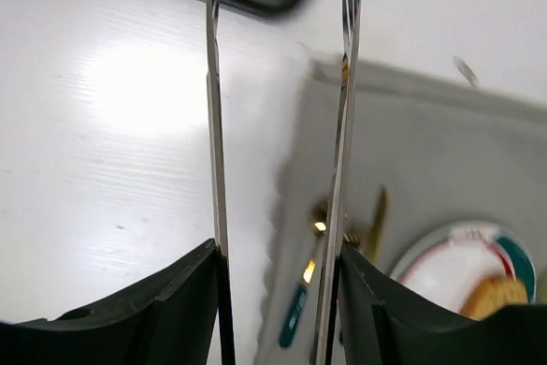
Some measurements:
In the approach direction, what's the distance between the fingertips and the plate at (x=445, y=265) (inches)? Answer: 5.6 in.
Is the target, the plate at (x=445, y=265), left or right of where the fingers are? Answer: Right for the plate at (x=445, y=265).
